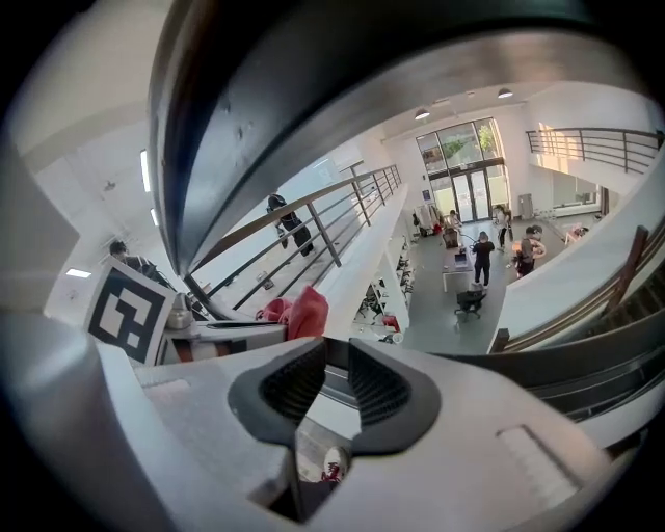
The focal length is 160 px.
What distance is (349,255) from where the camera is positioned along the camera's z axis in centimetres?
191.8

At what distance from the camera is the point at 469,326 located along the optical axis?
260.7 cm

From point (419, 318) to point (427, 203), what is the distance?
483.5 cm

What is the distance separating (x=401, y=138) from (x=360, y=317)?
6.766 meters

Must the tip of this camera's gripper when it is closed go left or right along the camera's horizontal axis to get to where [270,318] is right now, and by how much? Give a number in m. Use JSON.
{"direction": "left", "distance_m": 0.083}

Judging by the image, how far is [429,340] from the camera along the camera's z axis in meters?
2.885

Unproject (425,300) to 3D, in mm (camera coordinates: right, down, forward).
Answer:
(2371, 1103, 3776)

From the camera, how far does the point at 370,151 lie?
3.900 m

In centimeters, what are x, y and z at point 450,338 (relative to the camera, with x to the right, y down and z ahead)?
(240.6, 166.9, 266.9)

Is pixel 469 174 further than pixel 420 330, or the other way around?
pixel 469 174

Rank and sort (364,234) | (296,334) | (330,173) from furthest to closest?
(330,173) → (364,234) → (296,334)

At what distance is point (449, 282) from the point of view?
151.05 inches

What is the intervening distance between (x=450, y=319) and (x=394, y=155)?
6.116m

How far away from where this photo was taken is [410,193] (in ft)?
19.449

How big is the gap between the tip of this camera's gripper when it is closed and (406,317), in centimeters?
380.7

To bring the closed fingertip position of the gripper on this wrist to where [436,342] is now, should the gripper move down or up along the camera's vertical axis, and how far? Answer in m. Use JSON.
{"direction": "down", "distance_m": 1.713}

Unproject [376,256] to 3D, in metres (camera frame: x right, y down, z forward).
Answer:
(0.550, -0.051, 2.116)

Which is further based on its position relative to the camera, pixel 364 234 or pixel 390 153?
pixel 390 153

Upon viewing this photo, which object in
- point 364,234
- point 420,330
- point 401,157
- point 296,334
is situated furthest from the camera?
point 401,157

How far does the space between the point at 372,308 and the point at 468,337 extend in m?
2.470

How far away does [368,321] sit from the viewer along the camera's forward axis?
4305 mm

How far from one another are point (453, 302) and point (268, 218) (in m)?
4.289

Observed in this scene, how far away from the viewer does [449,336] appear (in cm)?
271.6

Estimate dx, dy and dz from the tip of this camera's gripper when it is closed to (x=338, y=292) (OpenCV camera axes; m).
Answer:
(0.018, 0.238, 1.253)

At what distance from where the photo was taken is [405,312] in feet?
10.666

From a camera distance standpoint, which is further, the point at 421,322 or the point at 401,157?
the point at 401,157

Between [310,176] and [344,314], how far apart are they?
4.475 m
